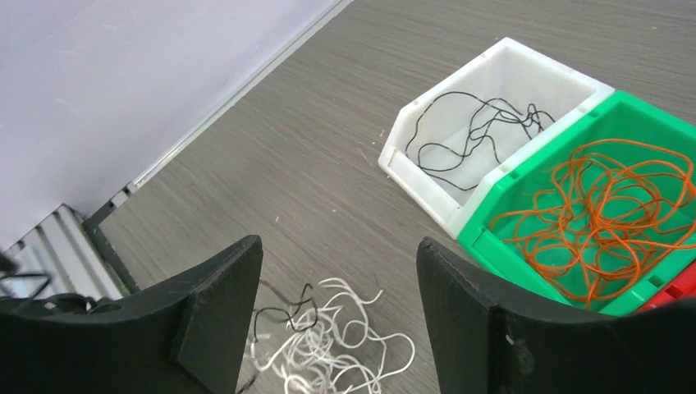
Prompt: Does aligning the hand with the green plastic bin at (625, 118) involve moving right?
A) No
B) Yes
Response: B

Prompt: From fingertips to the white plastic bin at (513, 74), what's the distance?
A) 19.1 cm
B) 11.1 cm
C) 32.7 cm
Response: C

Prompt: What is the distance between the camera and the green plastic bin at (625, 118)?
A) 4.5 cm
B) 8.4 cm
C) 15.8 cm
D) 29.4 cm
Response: D

